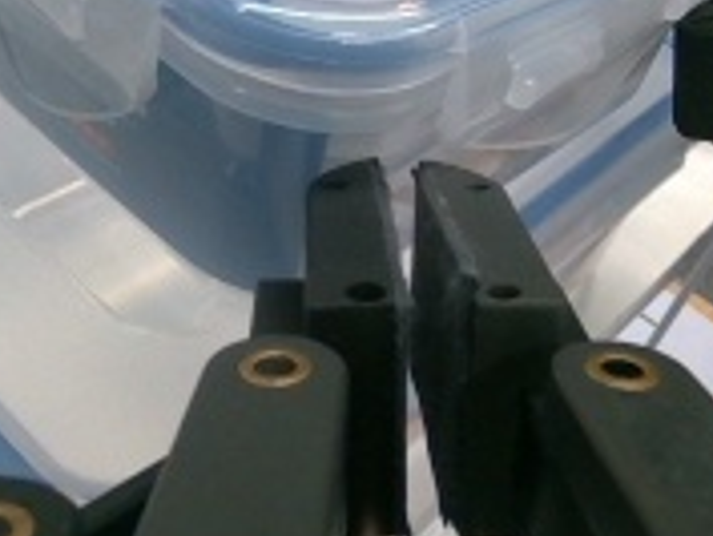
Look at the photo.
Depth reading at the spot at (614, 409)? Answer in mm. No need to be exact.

Approximately 68 mm.

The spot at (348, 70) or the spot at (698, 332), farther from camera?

The spot at (698, 332).

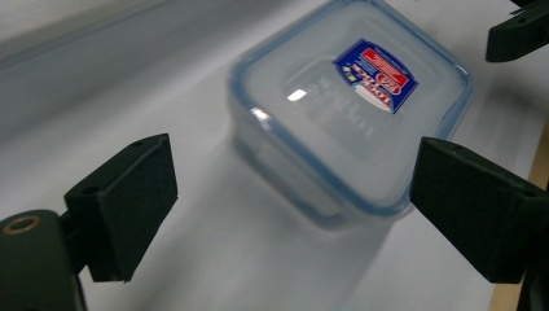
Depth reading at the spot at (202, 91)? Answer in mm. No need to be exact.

Approximately 169 mm.

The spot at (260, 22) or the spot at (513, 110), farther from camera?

The spot at (513, 110).

